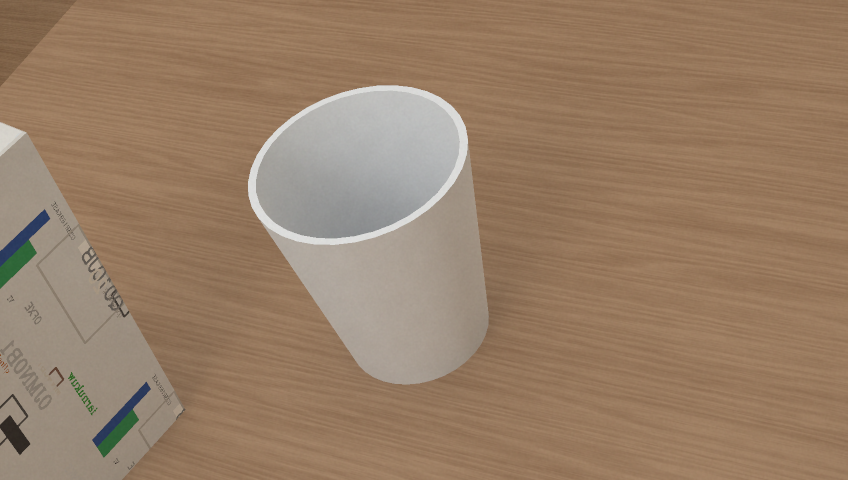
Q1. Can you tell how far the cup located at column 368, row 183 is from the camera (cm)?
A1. 59.8 cm

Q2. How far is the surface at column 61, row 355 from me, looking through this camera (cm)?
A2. 54.7 cm

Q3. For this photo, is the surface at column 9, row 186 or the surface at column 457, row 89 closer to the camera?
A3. The surface at column 9, row 186

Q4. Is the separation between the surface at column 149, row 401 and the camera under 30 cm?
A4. No

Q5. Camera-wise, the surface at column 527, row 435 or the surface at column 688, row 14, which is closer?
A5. The surface at column 527, row 435

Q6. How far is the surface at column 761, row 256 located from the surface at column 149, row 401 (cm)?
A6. 24.5 cm

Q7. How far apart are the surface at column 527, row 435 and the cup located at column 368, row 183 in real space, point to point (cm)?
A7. 11.8 cm

